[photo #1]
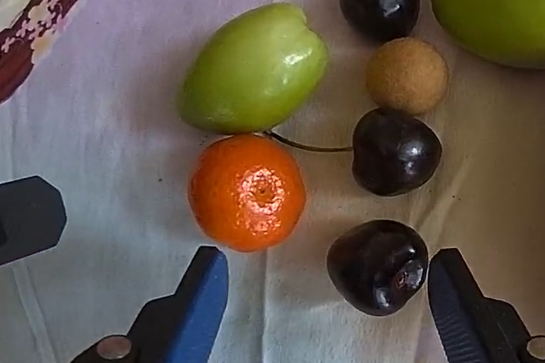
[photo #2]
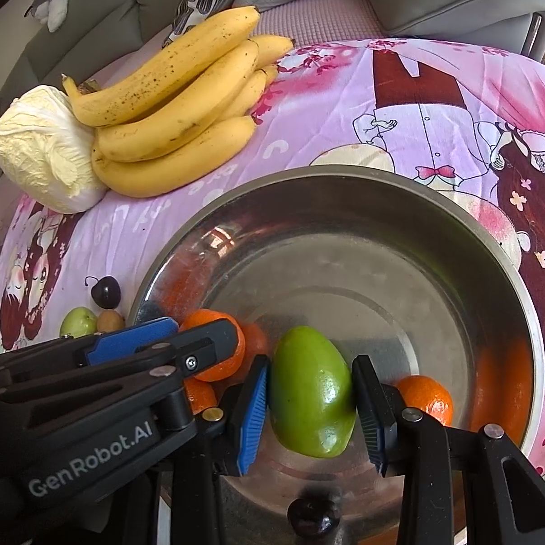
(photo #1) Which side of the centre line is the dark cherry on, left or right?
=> right
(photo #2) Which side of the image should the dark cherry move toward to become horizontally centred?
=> right
